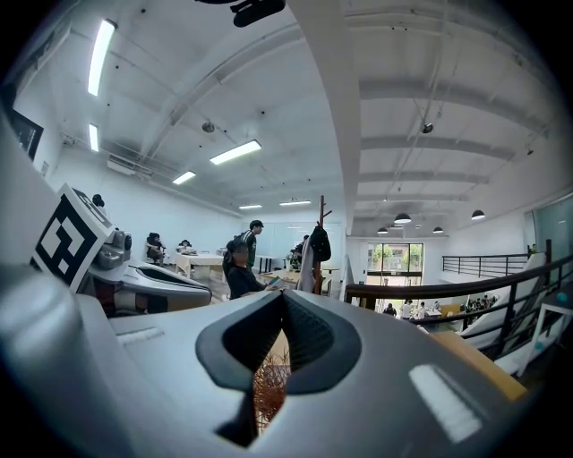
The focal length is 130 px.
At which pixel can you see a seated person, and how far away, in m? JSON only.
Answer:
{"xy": [241, 275], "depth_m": 1.285}

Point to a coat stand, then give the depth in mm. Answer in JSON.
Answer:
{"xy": [318, 279], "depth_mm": 1082}

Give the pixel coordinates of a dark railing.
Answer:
[430, 287]

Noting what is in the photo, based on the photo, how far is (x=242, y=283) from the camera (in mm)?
1243

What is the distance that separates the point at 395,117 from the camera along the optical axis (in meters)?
1.76

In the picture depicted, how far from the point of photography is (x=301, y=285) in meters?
1.07

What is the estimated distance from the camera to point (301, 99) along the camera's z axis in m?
1.80

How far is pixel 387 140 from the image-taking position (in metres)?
2.42

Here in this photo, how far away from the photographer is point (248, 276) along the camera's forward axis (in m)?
1.34

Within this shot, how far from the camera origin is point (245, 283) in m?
1.28
